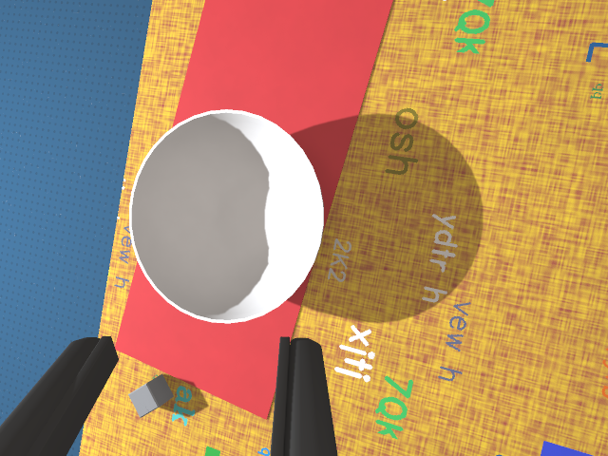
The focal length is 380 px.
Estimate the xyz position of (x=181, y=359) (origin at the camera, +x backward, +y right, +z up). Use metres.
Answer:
(-0.445, -0.141, -0.152)

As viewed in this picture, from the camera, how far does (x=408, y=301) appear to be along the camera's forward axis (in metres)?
0.380

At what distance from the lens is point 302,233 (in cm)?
38.9

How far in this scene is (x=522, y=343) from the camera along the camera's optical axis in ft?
1.162

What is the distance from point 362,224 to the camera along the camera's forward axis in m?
0.392

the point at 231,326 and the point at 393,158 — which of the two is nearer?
the point at 393,158

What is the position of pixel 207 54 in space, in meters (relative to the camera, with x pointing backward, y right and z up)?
(-0.434, -0.109, 0.196)

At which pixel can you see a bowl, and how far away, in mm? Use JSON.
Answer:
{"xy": [226, 216], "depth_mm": 425}

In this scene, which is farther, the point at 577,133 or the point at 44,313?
the point at 44,313

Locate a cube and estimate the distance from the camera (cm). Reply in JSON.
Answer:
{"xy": [151, 395], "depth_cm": 42.4}

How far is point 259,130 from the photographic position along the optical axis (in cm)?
36.8

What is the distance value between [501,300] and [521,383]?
77 millimetres

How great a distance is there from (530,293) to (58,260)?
1481mm

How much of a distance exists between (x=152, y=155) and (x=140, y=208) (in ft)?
0.181

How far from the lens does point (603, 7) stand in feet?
1.101

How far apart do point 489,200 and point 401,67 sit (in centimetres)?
15.5

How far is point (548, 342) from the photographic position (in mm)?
349

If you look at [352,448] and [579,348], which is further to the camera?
[352,448]

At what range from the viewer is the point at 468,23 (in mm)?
364
